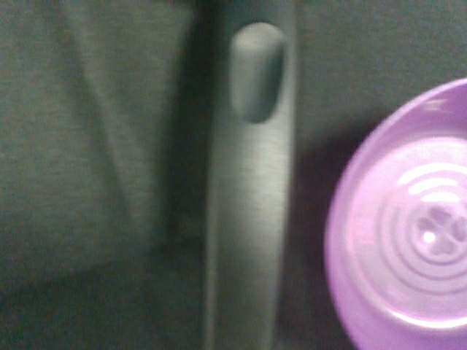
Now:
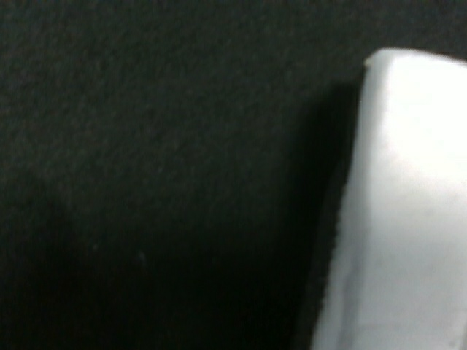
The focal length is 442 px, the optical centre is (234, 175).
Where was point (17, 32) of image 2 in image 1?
out of view
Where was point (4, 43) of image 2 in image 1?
out of view
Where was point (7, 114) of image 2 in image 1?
out of view
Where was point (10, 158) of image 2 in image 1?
out of view
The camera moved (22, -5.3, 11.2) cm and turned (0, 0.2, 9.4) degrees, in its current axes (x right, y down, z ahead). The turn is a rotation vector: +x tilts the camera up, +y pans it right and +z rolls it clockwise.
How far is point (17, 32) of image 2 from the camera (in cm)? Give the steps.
Match in image 1: out of view, so can't triangulate
Depth by eye ~ 8.7 cm
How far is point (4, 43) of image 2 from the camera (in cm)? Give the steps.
Match in image 1: out of view, so can't triangulate
Depth by eye ~ 8.7 cm
